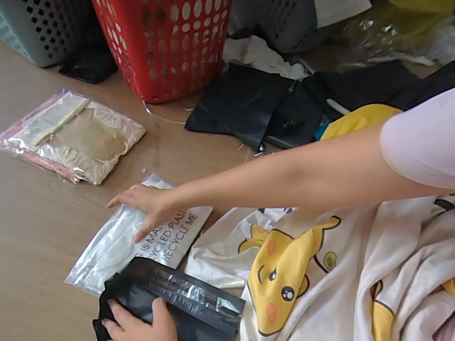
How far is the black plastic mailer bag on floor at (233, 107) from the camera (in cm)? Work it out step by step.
Edge pixels: (185, 128), (294, 81)
Physical span ≈ 32.8 cm
Span in pixels = √((294 - 185)² + (128 - 81)²) = 119 px
Focal length ≈ 270 px
Depth = focal length · physical span / span in pixels = 270 · 32.8 / 119 = 74.4 cm
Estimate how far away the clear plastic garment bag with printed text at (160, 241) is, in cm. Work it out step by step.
Edge pixels: (170, 183), (92, 295)
Physical span ≈ 27.5 cm
Span in pixels = √((170 - 92)² + (295 - 183)²) = 136 px
Depth = focal length · physical span / span in pixels = 270 · 27.5 / 136 = 54.6 cm
